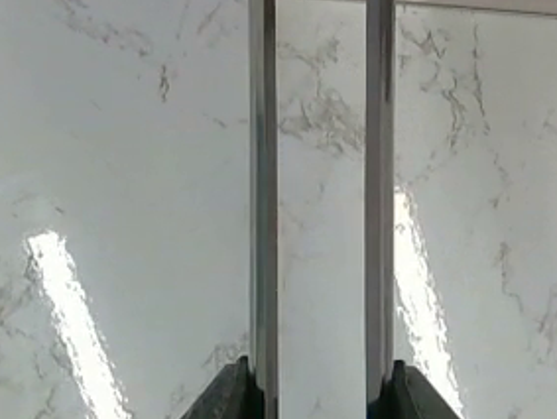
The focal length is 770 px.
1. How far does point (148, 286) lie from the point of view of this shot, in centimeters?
30.7 cm
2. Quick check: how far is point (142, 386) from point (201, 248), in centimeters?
6.3 cm
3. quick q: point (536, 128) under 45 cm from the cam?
Yes
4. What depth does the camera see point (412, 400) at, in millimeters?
118 mm
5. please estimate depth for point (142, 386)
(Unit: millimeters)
313 mm
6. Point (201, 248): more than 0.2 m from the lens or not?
Yes
